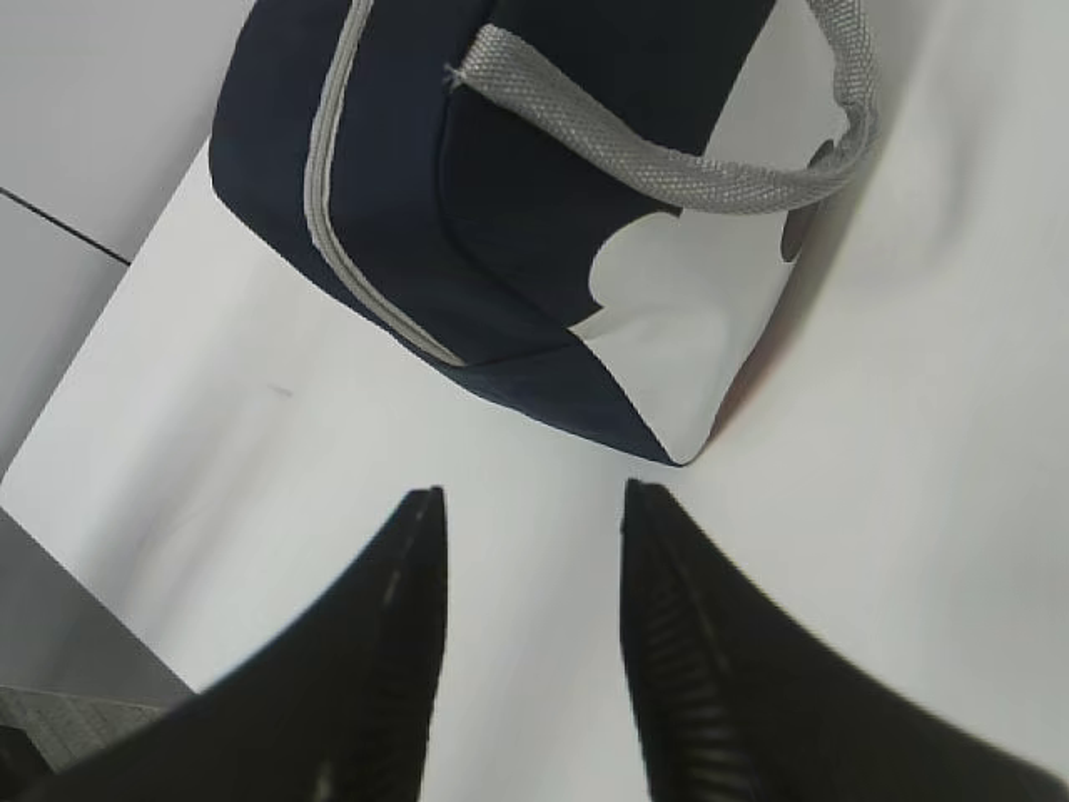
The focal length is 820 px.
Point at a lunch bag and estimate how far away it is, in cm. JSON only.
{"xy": [503, 186], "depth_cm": 24.2}
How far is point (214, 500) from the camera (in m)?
0.557
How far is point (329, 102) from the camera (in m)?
0.256
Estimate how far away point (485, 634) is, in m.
0.396
